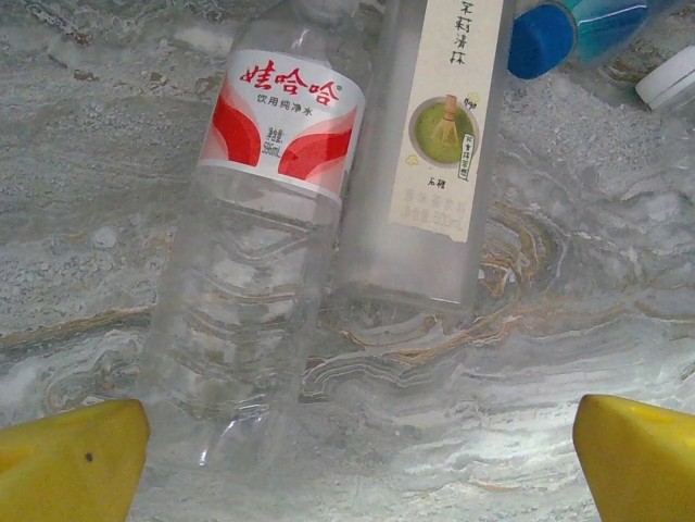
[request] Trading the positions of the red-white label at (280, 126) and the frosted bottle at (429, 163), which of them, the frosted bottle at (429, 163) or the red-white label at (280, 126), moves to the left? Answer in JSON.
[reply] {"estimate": "the frosted bottle"}
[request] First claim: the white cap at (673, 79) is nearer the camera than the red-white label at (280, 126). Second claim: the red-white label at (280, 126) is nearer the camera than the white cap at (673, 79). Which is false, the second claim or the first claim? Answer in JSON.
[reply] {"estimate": "the first claim"}
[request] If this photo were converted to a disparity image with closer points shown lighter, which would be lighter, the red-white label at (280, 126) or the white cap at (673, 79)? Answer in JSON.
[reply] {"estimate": "the red-white label"}
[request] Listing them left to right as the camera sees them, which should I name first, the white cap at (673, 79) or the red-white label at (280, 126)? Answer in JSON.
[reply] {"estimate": "the red-white label"}
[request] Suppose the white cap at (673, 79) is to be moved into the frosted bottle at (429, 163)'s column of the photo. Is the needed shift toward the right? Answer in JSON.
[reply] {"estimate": "no"}
